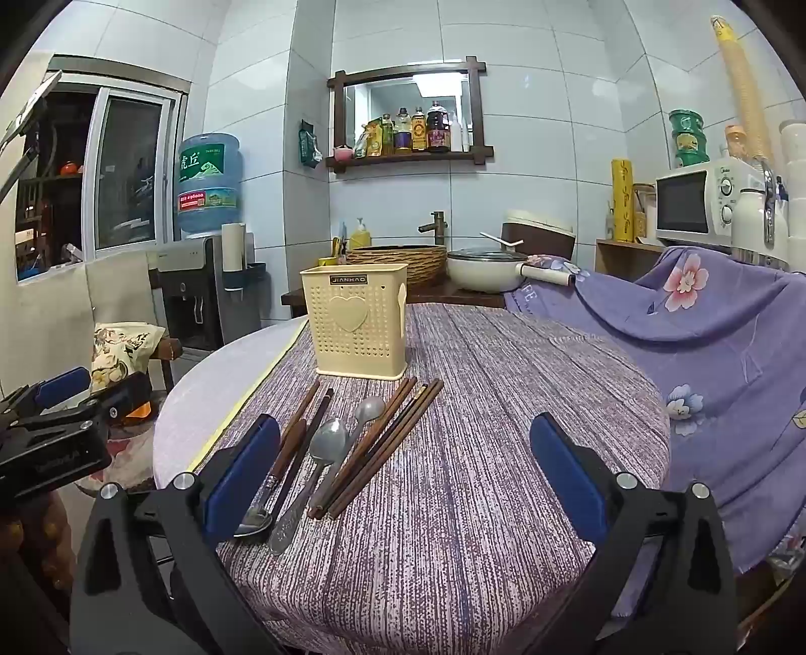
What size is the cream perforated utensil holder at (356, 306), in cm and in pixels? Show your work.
Physical size ≈ 13.7 cm
Opposite edges: (309, 321), (404, 321)
Apparent size = 404 - 309 = 95 px
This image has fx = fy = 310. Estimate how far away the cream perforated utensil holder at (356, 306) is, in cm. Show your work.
Depth = focal length * physical size / apparent size = 310 * 13.7 / 95 = 44.7 cm
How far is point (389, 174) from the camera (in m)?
1.335
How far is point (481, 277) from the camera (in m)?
0.948
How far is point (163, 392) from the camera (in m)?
0.579
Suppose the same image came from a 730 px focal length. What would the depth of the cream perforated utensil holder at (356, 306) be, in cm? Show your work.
Depth = focal length * physical size / apparent size = 730 * 13.7 / 95 = 105.3 cm
